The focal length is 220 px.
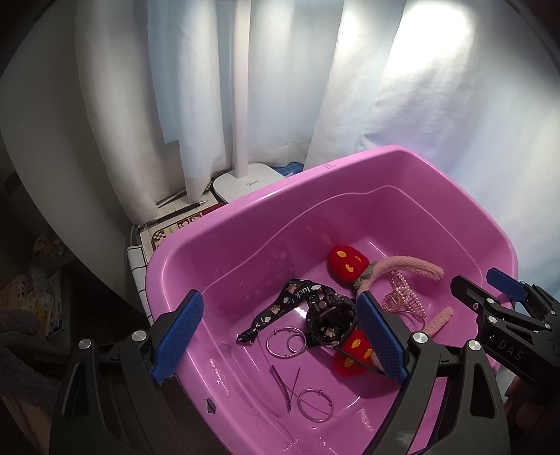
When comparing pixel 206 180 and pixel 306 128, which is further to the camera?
pixel 306 128

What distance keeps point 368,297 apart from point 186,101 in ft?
1.062

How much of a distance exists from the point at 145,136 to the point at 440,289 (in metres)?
0.578

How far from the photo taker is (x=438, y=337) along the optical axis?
0.676 feet

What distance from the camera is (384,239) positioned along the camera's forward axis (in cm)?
35.2

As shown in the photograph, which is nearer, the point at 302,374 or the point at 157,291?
the point at 157,291

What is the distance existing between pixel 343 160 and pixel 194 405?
0.784 ft

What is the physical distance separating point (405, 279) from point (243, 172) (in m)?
0.381

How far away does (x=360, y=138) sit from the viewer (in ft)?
0.937

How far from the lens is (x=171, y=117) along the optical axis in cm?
29.8

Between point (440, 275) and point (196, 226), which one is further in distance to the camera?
point (440, 275)

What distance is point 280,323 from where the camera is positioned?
27.9cm

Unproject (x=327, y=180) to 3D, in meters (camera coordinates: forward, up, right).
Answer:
(0.202, 0.053, 0.046)

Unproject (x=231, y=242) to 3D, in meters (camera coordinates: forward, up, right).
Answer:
(0.171, -0.007, -0.039)

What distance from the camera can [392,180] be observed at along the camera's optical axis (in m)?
0.285

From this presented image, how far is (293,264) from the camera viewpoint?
273 mm

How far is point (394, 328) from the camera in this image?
7.5 centimetres

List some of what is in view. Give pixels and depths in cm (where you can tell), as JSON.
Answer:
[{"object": "black watch", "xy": [329, 315], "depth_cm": 24.6}, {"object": "pink plastic tub", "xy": [224, 224], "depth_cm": 15.3}, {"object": "pearl chain", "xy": [403, 297]}]
